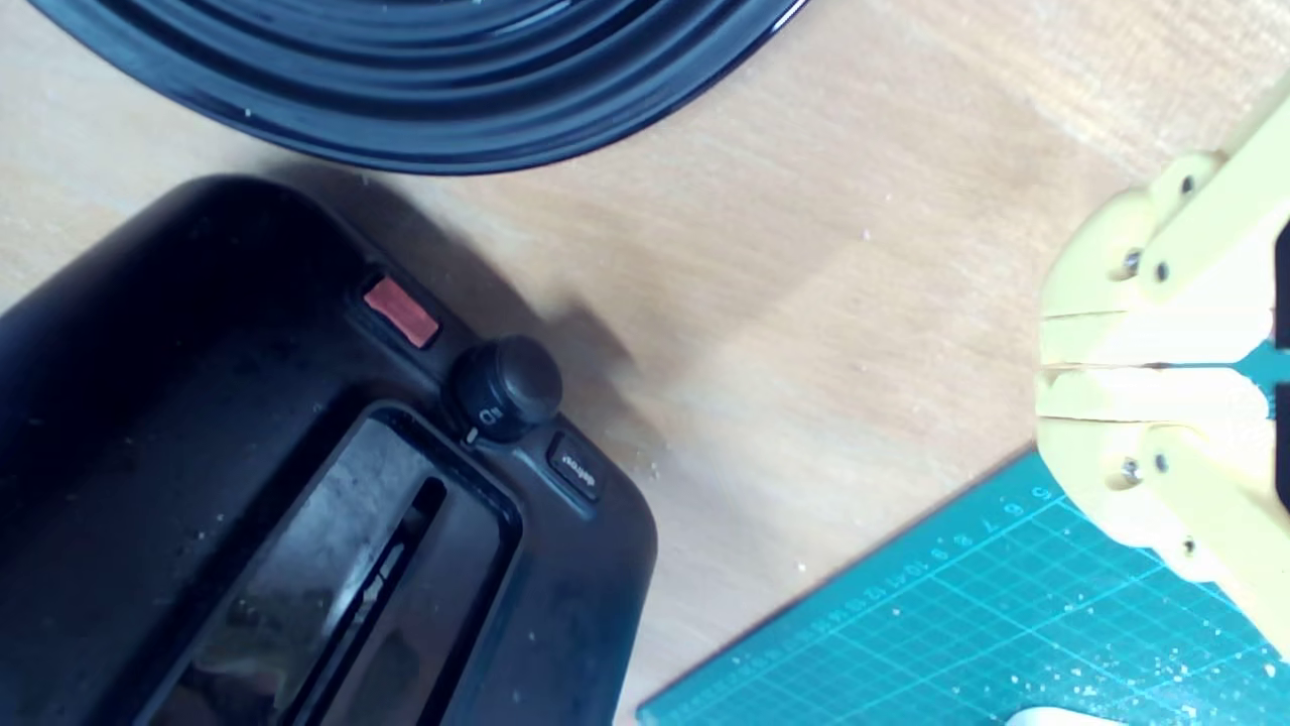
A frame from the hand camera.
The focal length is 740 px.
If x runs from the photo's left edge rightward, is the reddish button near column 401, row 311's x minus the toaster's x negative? No
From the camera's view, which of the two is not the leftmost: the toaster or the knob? The knob
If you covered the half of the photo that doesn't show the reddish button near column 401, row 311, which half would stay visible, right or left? Left
